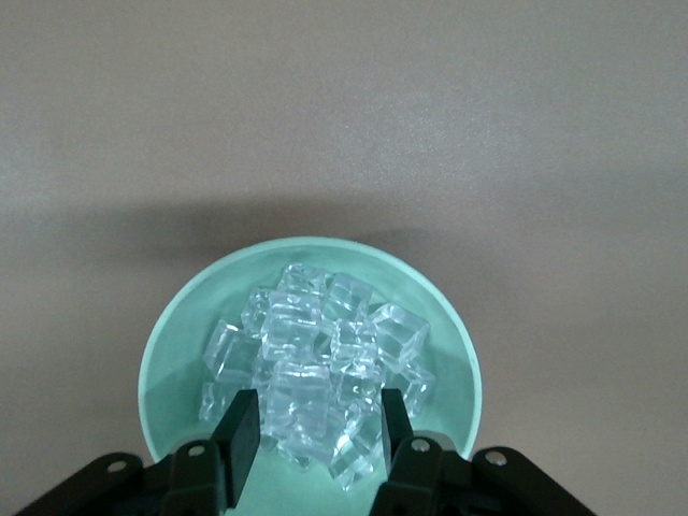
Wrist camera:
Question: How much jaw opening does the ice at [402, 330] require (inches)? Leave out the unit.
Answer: 1

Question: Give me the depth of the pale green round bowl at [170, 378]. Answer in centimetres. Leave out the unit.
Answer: 17

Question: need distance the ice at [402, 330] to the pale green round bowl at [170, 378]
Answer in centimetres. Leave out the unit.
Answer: 10

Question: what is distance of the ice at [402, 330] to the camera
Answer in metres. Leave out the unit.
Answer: 0.19

